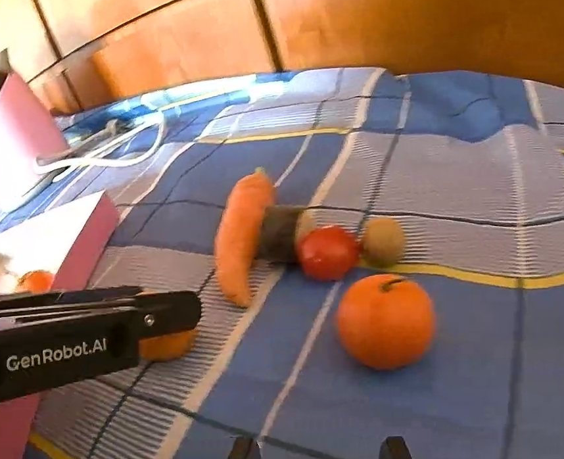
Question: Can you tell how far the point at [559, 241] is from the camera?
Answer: about 181 millimetres

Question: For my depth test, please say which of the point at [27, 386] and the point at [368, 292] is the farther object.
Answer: the point at [368, 292]

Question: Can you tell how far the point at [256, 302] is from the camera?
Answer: about 212 millimetres

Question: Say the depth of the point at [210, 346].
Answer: about 193 millimetres

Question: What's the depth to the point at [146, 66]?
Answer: about 559 millimetres

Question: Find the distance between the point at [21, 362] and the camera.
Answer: about 86 millimetres

